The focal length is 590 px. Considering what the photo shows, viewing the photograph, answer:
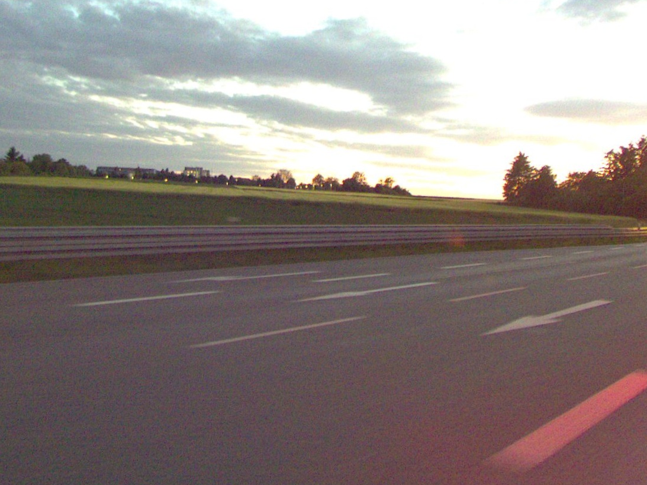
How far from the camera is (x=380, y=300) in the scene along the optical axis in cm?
1070

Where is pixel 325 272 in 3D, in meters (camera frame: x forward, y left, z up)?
(15.49, 0.01, -0.76)

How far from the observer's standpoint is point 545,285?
14.0m

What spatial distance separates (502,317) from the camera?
9.35 meters

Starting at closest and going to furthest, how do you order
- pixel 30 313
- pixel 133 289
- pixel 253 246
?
1. pixel 30 313
2. pixel 133 289
3. pixel 253 246

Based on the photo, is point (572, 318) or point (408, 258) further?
point (408, 258)

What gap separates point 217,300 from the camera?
10.1 meters

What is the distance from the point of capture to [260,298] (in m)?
10.4

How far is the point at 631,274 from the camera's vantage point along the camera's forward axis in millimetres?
17320

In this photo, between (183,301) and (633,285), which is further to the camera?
(633,285)

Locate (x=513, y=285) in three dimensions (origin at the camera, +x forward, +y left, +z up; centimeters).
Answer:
(1378, -406, -88)

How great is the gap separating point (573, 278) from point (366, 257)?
7.34 metres

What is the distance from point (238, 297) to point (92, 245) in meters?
5.50

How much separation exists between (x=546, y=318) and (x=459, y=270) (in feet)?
25.7

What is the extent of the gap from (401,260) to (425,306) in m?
10.3

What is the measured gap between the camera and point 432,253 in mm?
24605

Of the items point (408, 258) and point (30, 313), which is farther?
point (408, 258)

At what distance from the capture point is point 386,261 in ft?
65.4

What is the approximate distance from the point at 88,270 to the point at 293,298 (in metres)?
6.38

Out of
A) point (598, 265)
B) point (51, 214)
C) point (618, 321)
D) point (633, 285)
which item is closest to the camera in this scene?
point (618, 321)

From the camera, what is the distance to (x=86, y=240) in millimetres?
13846

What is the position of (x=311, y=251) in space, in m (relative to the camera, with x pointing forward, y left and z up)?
(23.40, 0.56, -0.33)

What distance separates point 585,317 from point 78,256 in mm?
10750
